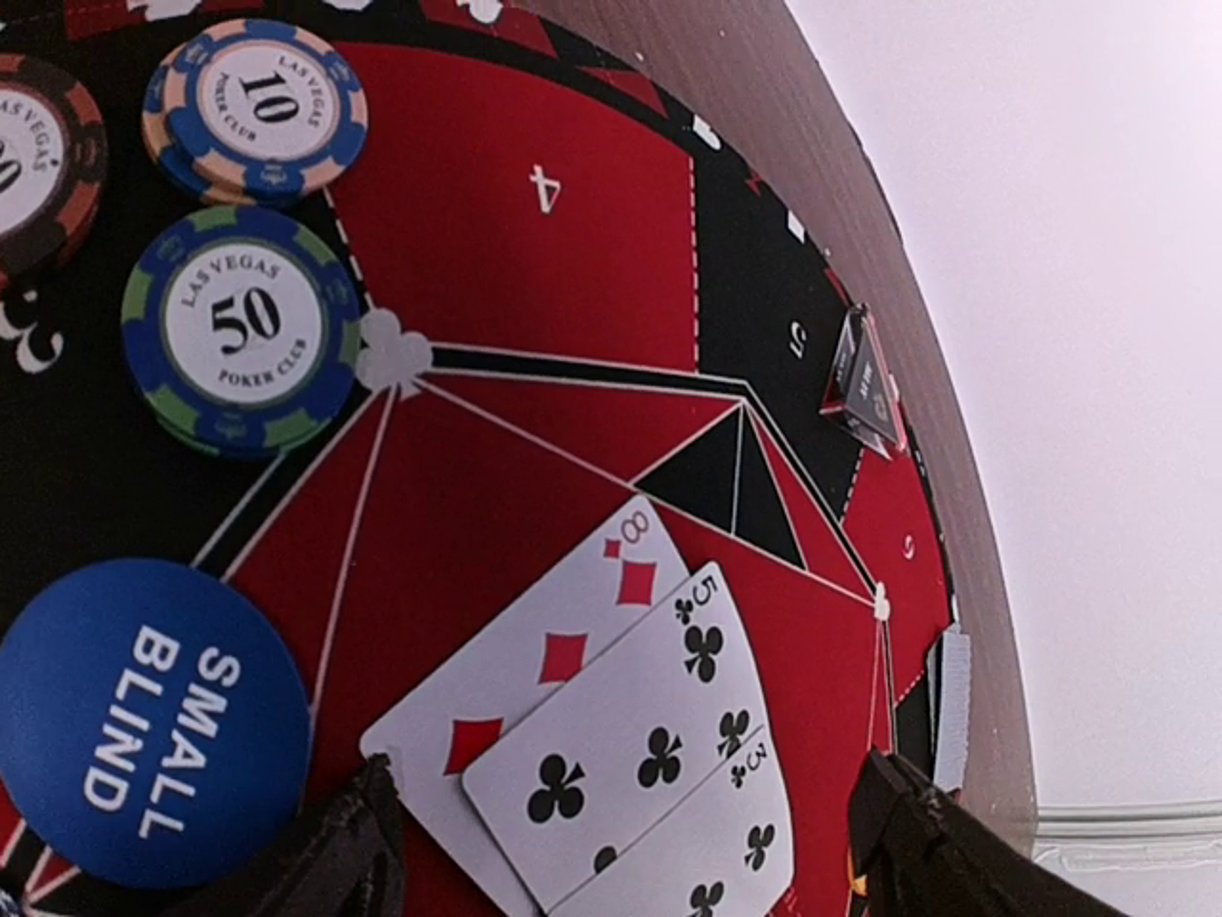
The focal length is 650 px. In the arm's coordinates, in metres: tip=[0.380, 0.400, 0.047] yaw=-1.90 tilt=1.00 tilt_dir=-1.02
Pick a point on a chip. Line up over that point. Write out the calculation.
Chip: pixel (264, 104)
Going straight down, the gripper lands at: (525, 774)
Offset right in the image ≈ -0.069 m
Offset up in the image ≈ 0.111 m
Image right, in the arm's axes = (cos(yaw), sin(yaw)) = (cos(-1.90), sin(-1.90)) = (-0.323, -0.946)
Image up, in the arm's axes = (-sin(yaw), cos(yaw)) = (0.946, -0.323)
Move = offset right * image right + offset up * image up = -0.069 * (-0.323, -0.946) + 0.111 * (0.946, -0.323) = (0.127, 0.029) m
New position = tip + move = (0.380, 0.400) + (0.127, 0.029) = (0.507, 0.429) m
Length of the move = sqrt(0.127^2 + 0.029^2) = 0.130 m
Lined up to begin with (within 0.02 m)? 0.130 >= 0.02, so no
